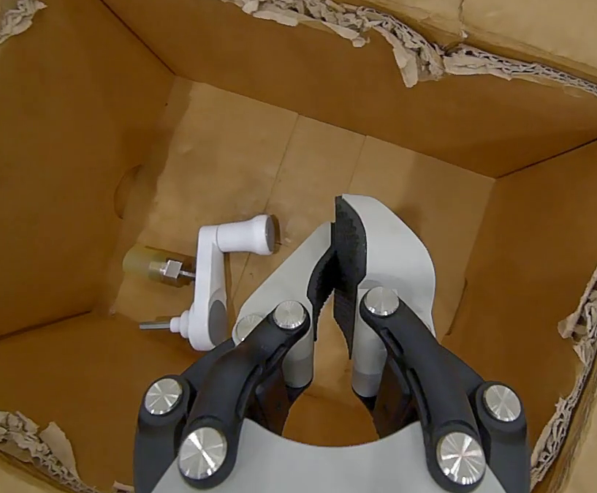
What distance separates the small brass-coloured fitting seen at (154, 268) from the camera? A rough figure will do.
The camera is 30 cm from the small brass-coloured fitting seen at (154, 268).
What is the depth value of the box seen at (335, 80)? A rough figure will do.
I'd say 20 cm.
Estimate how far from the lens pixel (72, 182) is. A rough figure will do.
Approximately 25 cm.
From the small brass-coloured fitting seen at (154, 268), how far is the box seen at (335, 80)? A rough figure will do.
That's roughly 20 cm.
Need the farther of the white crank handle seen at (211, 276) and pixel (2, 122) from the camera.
The white crank handle seen at (211, 276), it's more distant.
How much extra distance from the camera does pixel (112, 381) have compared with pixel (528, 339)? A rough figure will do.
Approximately 7 cm.
